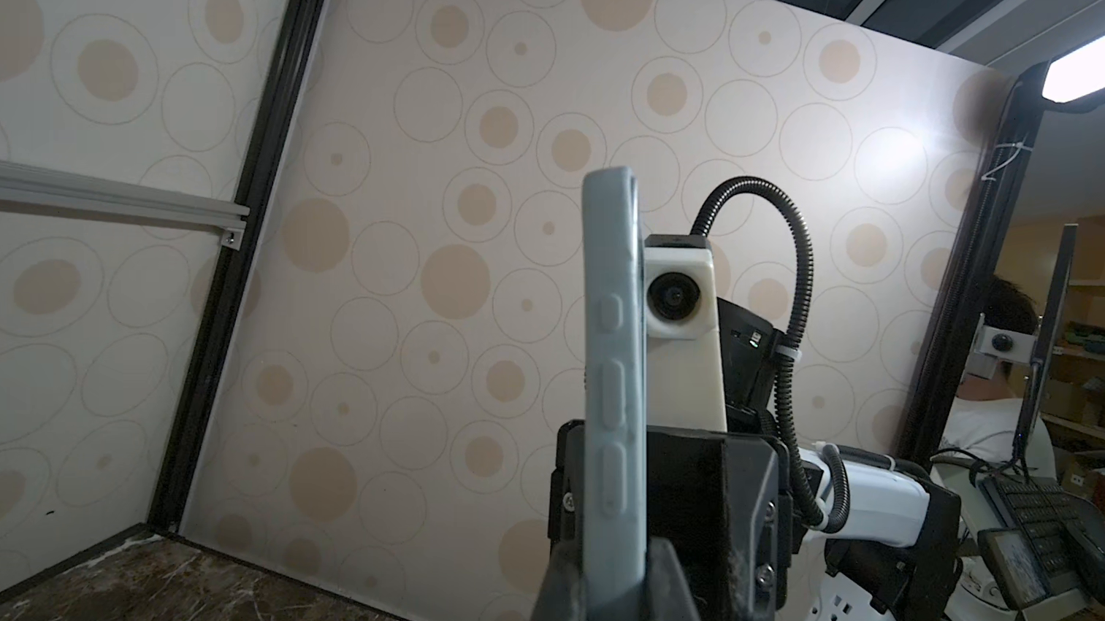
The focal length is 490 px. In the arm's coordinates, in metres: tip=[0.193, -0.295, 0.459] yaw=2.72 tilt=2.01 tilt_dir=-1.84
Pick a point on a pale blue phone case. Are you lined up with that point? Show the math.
Pale blue phone case: at (615, 343)
Going straight down, the gripper lands: below the picture
Offset right in the picture ≈ -0.010 m
Offset up in the picture ≈ -0.005 m (measured parallel to the ground, though from here the point appears above the landing spot)
Picture right, in the arm's axes = (cos(yaw), sin(yaw)) = (cos(2.72), sin(2.72)) = (-0.912, 0.409)
Picture up, in the arm's axes = (-sin(yaw), cos(yaw)) = (-0.409, -0.912)
Move = offset right · picture right + offset up · picture up = -0.010 · (-0.912, 0.409) + (-0.005) · (-0.409, -0.912) = (0.011, 0.000) m
New position = tip + move = (0.193, -0.295) + (0.011, 0.000) = (0.204, -0.295) m
Distance to move = √(0.011² + 0.000²) = 0.011 m
Lined up (within 0.02 m)? 0.011 < 0.02, so yes
